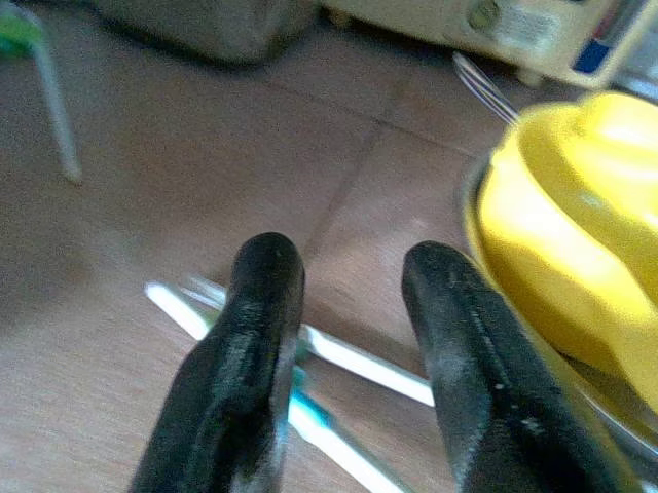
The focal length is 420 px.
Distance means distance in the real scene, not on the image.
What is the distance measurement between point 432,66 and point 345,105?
10.4cm

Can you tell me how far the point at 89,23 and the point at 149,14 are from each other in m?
0.06

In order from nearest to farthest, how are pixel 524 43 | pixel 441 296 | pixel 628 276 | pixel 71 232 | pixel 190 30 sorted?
pixel 441 296
pixel 628 276
pixel 71 232
pixel 190 30
pixel 524 43

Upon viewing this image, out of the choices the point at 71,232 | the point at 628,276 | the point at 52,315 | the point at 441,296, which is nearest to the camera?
the point at 441,296

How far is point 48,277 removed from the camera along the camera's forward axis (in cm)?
13.6

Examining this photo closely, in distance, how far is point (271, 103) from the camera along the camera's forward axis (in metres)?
0.23

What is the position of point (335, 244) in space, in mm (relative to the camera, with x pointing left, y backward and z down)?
(-2, -170, -1)

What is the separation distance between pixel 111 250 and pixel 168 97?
108 mm

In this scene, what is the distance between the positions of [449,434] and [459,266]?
3.2cm

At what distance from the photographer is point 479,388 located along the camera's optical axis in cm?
6.2

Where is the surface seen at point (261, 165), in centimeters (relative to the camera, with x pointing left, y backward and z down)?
(3.3, -19.6, -3.9)

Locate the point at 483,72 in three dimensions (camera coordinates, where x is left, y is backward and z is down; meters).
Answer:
(-0.112, -0.305, -0.129)

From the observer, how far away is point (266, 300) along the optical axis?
73 mm

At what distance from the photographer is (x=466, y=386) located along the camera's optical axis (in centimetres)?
6.5

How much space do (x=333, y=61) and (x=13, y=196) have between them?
208mm

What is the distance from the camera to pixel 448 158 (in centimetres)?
23.1

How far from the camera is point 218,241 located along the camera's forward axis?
160 mm

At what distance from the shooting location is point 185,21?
21.6 centimetres

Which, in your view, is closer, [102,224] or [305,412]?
[305,412]

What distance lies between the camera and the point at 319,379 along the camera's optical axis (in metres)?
0.13

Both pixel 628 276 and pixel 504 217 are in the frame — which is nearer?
pixel 628 276

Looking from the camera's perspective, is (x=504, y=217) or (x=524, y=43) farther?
(x=524, y=43)

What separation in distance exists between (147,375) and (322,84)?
20.3 cm
